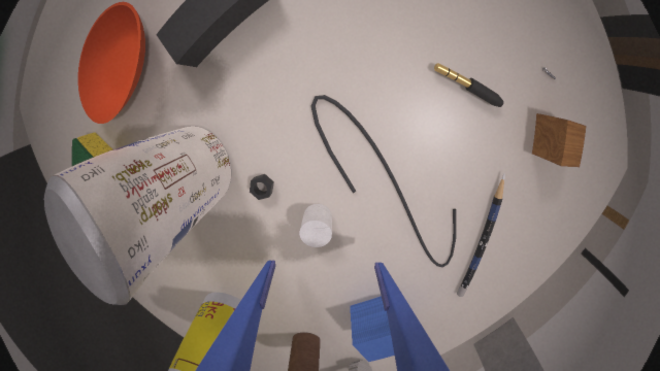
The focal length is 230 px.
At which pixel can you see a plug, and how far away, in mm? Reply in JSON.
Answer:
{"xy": [471, 86], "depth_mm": 126}

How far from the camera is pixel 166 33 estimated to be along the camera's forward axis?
3.90 inches

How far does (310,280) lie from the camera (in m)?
0.201

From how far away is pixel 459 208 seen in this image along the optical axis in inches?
6.74

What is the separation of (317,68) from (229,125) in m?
0.074

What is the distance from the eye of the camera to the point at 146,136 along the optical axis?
151 millimetres

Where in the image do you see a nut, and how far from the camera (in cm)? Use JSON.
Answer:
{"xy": [259, 192], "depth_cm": 16.4}

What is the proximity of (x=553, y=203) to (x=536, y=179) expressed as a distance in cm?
5.8

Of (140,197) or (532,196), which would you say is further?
(532,196)

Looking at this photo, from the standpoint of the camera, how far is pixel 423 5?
11.4 cm

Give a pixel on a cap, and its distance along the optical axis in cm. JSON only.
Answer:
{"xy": [317, 226], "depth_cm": 14.9}

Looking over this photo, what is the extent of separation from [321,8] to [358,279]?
22.6cm

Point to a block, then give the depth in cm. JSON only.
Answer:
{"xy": [371, 330], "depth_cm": 17.5}

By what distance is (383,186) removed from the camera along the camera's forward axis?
0.165 meters

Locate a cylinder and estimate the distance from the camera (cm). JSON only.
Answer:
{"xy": [304, 352], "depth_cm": 20.7}

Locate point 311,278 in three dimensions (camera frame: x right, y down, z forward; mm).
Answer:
(-17, 88, 200)

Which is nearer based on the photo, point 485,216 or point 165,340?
point 485,216

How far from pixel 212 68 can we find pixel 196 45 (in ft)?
0.084

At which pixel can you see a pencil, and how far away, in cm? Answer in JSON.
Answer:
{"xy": [483, 238], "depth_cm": 17.6}

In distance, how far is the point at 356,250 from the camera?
0.187 m

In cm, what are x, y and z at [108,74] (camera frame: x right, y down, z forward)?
(-21.5, -10.8, 12.3)

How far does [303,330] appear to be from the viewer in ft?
0.769

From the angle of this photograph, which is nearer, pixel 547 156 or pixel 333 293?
pixel 547 156
